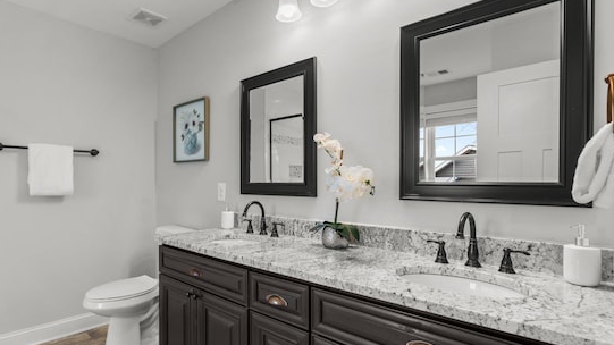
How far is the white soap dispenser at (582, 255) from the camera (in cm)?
99.4
